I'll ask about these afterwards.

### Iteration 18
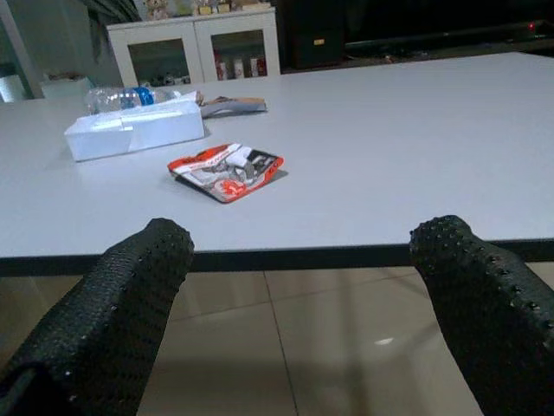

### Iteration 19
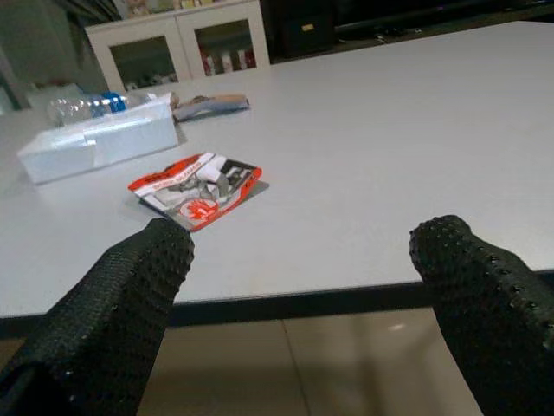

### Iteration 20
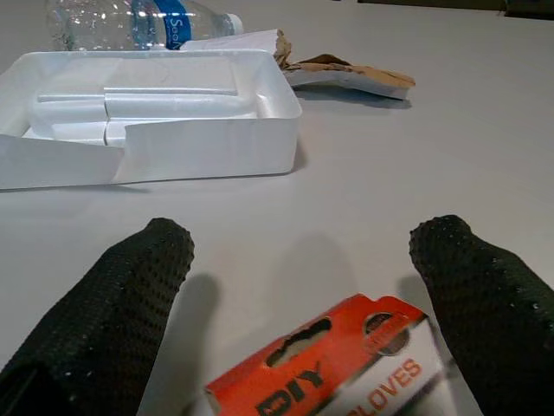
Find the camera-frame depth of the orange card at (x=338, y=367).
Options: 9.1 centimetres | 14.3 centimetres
9.1 centimetres
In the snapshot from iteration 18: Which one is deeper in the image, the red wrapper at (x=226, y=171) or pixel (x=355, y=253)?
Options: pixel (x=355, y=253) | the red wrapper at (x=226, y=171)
the red wrapper at (x=226, y=171)
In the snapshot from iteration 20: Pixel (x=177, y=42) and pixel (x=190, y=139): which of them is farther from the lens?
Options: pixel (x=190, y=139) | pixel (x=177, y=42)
pixel (x=177, y=42)
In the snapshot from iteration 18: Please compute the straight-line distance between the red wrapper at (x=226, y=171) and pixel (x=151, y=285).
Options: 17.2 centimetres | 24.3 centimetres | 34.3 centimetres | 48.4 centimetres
24.3 centimetres
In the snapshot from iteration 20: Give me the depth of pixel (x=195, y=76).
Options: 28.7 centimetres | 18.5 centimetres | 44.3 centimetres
18.5 centimetres
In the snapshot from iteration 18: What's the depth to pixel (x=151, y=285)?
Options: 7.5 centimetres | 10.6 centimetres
7.5 centimetres
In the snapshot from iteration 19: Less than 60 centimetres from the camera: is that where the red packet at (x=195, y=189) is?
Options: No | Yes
Yes
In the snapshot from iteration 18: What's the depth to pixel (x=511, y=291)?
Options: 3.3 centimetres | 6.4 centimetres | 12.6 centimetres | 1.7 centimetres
6.4 centimetres
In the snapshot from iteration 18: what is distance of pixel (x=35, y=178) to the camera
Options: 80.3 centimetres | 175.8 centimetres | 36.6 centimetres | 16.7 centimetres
36.6 centimetres
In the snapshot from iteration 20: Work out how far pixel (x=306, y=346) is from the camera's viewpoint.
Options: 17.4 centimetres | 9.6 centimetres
9.6 centimetres
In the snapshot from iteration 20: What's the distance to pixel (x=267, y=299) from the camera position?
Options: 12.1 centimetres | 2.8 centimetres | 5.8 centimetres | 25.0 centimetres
12.1 centimetres
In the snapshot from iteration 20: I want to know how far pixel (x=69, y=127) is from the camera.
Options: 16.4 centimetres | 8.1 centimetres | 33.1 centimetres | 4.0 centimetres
16.4 centimetres
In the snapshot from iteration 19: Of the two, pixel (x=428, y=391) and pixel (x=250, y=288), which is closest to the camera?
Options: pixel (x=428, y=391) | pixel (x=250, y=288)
pixel (x=250, y=288)
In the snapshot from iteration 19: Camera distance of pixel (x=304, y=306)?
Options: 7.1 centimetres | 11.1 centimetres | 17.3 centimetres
17.3 centimetres
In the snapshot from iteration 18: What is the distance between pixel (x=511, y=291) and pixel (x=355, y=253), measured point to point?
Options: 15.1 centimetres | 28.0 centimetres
15.1 centimetres
